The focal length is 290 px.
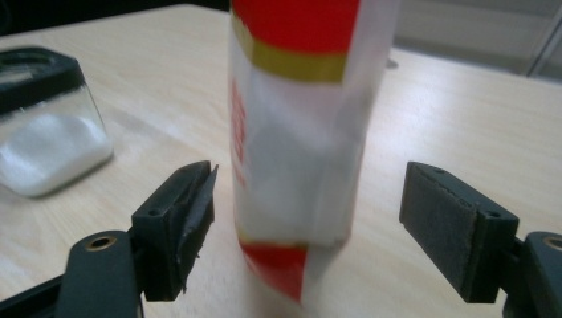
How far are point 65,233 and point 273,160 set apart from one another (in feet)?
0.608

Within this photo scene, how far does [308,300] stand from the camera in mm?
155

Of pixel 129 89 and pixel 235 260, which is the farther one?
pixel 129 89

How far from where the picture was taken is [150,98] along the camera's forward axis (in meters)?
0.331

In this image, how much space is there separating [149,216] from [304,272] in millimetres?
67

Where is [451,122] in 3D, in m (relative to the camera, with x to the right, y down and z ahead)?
(0.169, -0.036, 0.284)

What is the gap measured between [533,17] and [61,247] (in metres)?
1.421

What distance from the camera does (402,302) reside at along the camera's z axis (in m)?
0.153

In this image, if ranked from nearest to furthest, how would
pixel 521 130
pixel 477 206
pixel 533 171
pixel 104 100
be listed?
1. pixel 477 206
2. pixel 533 171
3. pixel 521 130
4. pixel 104 100

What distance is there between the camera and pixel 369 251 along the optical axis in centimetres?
17.7

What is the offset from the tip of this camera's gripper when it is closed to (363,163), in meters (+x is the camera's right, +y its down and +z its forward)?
(0.060, -0.003, 0.127)

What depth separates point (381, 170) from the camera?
23.2cm

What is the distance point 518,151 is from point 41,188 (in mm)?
384

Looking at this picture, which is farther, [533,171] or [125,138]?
[125,138]

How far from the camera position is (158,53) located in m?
0.439

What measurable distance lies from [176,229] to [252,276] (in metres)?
0.109

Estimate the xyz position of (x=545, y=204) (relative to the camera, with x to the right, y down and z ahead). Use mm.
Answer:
(188, 33, 203)

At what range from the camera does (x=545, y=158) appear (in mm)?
241

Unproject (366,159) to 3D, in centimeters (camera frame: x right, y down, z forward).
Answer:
(7.2, 0.1, 24.3)

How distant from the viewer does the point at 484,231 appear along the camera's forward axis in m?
0.066

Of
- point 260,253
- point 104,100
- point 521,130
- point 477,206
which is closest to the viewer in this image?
point 477,206

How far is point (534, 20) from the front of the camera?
100.2 cm

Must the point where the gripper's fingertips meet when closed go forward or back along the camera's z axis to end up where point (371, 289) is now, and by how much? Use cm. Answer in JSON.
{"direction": "forward", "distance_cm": 4.7}

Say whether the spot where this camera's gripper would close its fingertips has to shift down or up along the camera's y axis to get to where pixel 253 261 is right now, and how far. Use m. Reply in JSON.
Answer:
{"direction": "down", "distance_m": 0.037}

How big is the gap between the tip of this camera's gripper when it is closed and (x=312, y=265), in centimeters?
3.4

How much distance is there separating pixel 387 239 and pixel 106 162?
231 millimetres

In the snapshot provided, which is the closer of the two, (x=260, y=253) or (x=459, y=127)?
(x=260, y=253)
